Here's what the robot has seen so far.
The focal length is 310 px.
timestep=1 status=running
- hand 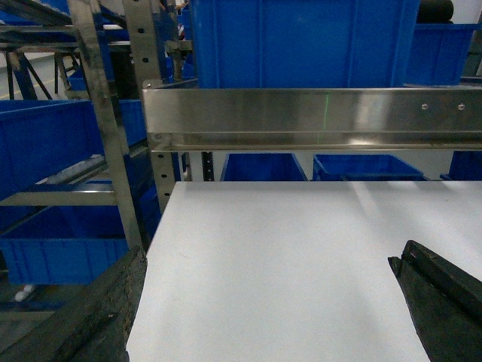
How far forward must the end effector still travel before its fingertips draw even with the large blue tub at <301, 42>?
42.8 centimeters.
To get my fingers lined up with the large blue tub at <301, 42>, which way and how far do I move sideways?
Right by 7.3 centimeters.
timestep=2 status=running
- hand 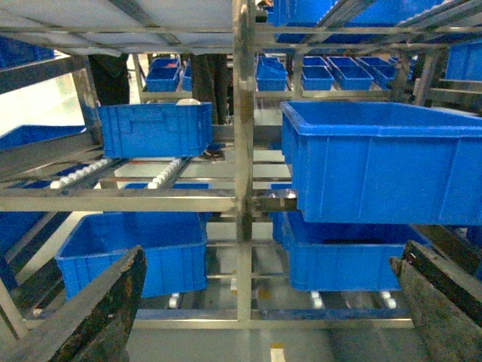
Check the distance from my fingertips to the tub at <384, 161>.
44.8 centimeters.
